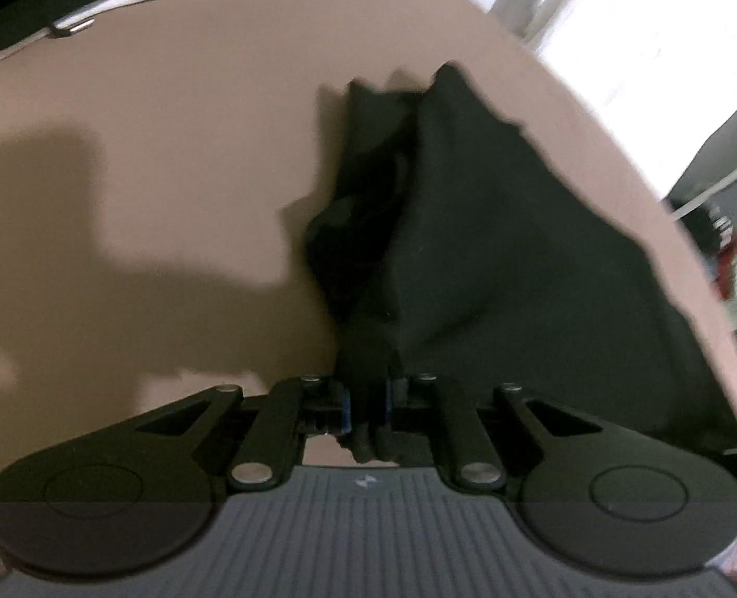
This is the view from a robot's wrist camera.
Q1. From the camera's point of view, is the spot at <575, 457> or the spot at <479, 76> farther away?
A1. spot at <479, 76>

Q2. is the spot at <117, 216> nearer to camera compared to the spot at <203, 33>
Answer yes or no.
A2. Yes.

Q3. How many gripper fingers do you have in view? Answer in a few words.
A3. Two gripper fingers.

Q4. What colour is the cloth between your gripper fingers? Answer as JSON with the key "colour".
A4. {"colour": "black"}

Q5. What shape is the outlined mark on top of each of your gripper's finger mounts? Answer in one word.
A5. Oval

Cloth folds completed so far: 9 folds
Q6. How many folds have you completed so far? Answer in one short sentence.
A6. I have completed 9 folds so far.

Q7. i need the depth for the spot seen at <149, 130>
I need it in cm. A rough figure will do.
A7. 18

